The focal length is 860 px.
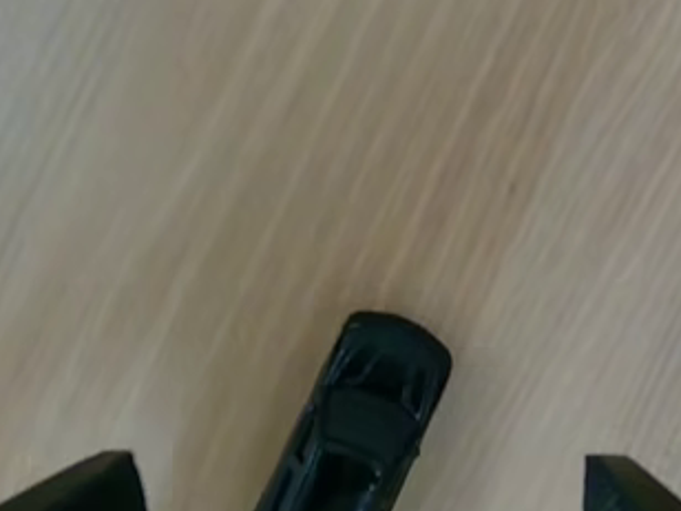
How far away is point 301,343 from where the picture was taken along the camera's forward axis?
20.9 centimetres

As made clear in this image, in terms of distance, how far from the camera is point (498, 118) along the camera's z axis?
8.17 inches

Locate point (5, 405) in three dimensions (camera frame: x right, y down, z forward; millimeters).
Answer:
(-76, 35, 209)

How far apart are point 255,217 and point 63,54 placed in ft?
0.189

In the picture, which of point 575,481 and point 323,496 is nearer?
point 323,496

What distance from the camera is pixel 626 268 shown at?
0.208 m

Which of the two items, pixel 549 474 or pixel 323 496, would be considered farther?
pixel 549 474

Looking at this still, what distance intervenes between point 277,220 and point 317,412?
0.047 m

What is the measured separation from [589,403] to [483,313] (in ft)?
0.117

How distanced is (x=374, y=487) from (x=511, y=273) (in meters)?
0.061

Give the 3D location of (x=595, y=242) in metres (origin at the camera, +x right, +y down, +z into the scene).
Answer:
(0.064, -0.003, 0.208)

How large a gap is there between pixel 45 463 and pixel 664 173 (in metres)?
0.164

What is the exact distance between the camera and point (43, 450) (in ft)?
0.686

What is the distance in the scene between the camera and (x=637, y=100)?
0.680 ft

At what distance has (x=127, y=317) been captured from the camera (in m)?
0.209

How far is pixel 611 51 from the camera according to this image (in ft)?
0.679

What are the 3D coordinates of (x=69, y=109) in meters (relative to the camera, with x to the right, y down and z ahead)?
(-0.062, -0.034, 0.208)

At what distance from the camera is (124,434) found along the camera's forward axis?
0.209 meters

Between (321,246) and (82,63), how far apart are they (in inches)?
2.73

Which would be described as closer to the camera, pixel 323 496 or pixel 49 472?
pixel 323 496

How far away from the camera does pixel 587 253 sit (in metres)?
0.208
